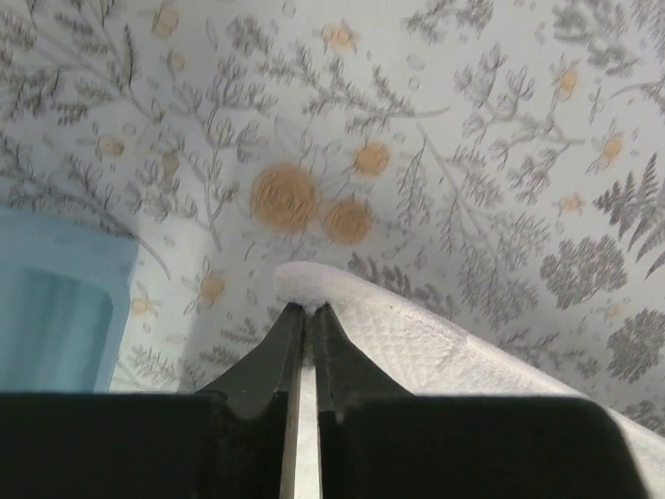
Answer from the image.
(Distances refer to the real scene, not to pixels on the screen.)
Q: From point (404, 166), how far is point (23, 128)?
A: roughly 20.5cm
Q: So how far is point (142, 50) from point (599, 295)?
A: roughly 34.1cm
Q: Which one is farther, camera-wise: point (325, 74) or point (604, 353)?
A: point (604, 353)
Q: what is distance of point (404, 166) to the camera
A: roughly 27.1cm
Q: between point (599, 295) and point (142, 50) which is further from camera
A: point (599, 295)
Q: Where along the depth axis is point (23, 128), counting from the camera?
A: roughly 21.4cm
